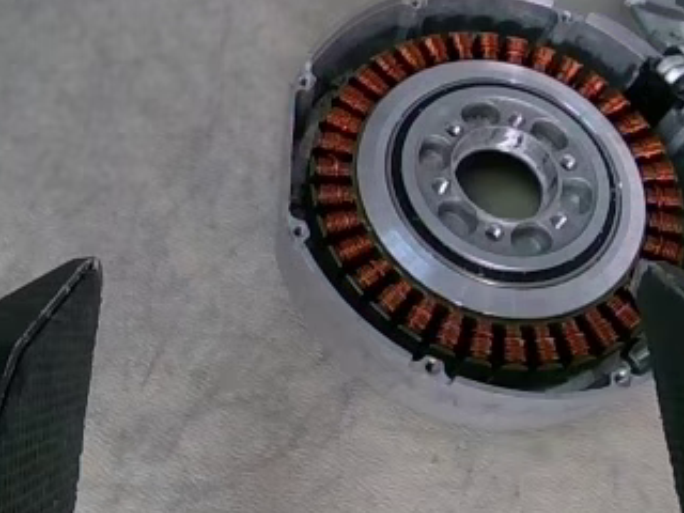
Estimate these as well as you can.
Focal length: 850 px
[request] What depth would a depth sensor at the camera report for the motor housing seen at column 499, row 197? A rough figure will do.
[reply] 177 mm
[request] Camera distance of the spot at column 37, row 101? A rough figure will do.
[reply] 185 mm
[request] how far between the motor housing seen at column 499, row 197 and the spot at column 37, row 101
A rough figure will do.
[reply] 104 mm
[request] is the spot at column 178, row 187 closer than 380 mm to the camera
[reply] Yes
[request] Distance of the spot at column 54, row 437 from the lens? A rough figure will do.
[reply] 84 mm
